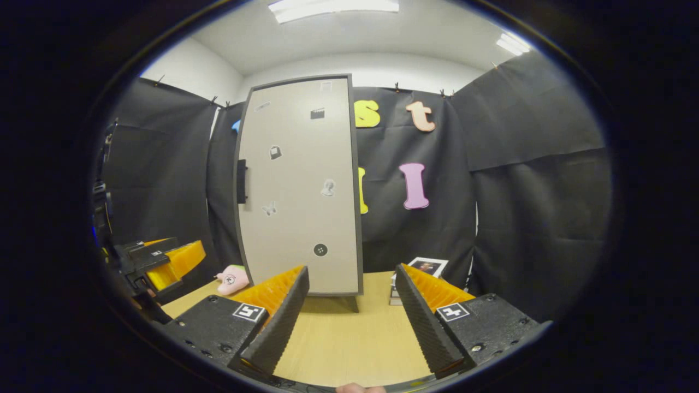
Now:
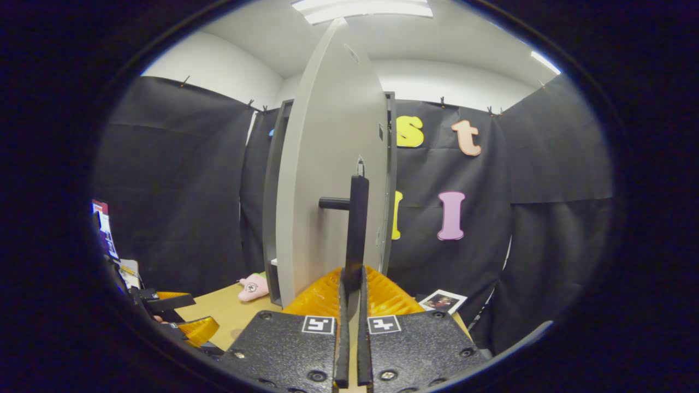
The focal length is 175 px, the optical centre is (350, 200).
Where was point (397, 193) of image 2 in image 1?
[360, 169]
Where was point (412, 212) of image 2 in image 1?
[375, 186]
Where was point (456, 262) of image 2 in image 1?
[426, 227]
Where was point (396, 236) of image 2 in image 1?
[364, 210]
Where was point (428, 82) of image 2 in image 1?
[384, 72]
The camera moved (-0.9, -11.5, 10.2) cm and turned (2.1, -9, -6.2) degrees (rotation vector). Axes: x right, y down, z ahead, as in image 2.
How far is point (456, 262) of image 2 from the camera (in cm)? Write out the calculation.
In image 1: (426, 227)
Lens distortion: too large to triangulate
Depth by eye ≈ 80.5 cm
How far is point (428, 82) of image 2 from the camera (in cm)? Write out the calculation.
In image 1: (384, 72)
Lens distortion: too large to triangulate
Depth by eye ≈ 89.9 cm
